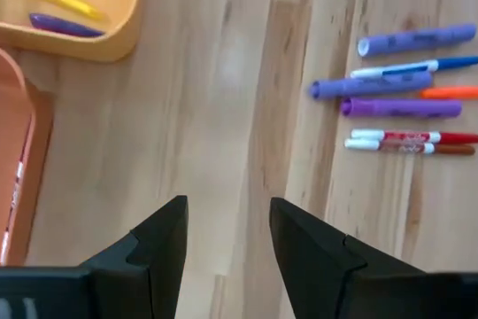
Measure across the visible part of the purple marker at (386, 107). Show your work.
Physical span ≈ 12.2 cm
Opposite edges: (341, 107), (461, 109)
Apparent span = √((461 − 341)² + (109 − 107)²) = 120 px
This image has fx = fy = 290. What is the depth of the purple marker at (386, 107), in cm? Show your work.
Distance = focal length × physical span / apparent span = 290 × 12.2 / 120 = 29.5 cm
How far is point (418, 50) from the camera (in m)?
0.298
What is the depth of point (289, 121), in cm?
28.4
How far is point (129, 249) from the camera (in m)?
0.065
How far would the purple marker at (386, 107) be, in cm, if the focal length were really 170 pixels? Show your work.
Distance = focal length × physical span / apparent span = 170 × 12.2 / 120 = 17.3 cm
